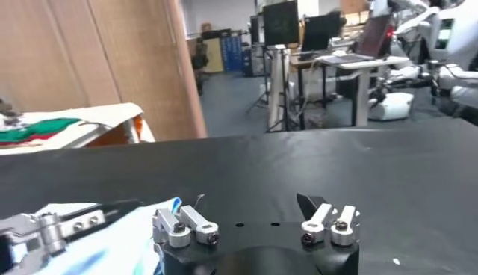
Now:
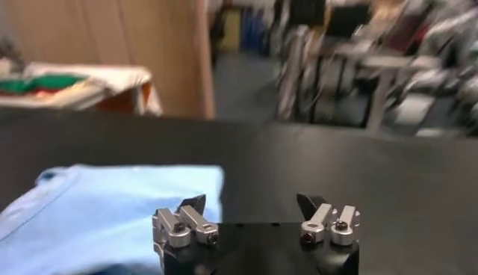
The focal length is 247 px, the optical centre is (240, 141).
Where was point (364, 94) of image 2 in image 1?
[348, 97]
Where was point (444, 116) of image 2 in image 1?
[429, 105]
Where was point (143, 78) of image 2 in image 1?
[134, 111]
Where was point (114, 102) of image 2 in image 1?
[109, 136]
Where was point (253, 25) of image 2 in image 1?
[234, 47]
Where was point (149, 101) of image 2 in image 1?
[142, 131]
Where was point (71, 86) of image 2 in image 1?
[65, 128]
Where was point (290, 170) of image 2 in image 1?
[282, 171]
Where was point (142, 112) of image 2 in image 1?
[136, 142]
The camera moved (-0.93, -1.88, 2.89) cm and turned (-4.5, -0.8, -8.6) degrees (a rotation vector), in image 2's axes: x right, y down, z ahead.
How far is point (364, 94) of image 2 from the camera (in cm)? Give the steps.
Match in image 1: (348, 97)
Lens distortion: small
With the camera's turn undone = (348, 97) rotated by (4.5, 0.8, 8.6) degrees = (361, 94)
Shift in x = 361 - 364 = -3 px, too small to triangulate
Estimated depth ≈ 349.7 cm
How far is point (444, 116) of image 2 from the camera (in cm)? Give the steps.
Match in image 1: (429, 105)
Lens distortion: small
With the camera's turn undone = (429, 105) rotated by (4.5, 0.8, 8.6) degrees = (441, 114)
Shift in x = 441 - 444 = -3 px, too small to triangulate
Estimated depth ≈ 273.0 cm
